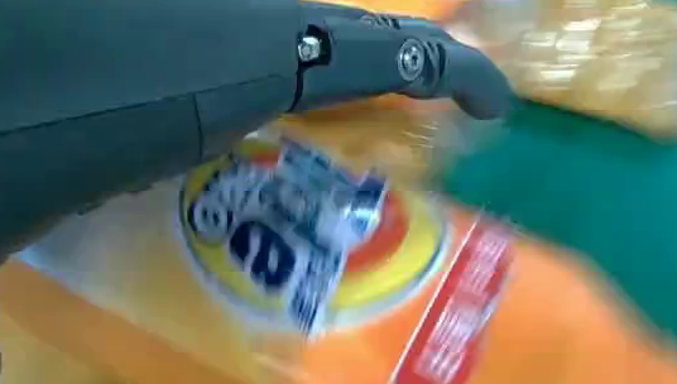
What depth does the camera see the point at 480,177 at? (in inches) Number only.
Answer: 10
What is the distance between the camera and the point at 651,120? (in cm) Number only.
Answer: 27
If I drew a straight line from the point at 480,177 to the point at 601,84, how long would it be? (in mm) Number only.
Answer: 98
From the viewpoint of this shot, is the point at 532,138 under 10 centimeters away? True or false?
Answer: False.
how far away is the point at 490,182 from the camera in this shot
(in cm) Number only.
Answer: 24
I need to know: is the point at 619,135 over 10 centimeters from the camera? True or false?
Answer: True.
